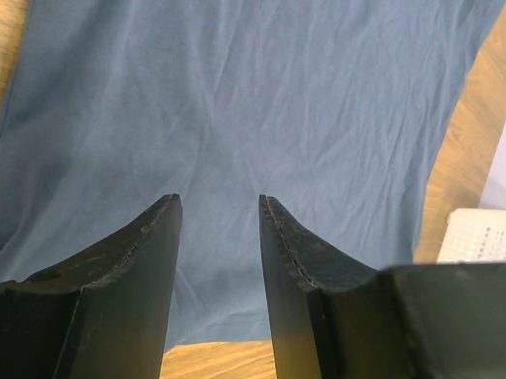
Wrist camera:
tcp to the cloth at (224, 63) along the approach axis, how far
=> About 4.0 in.
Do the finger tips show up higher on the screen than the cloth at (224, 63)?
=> No.
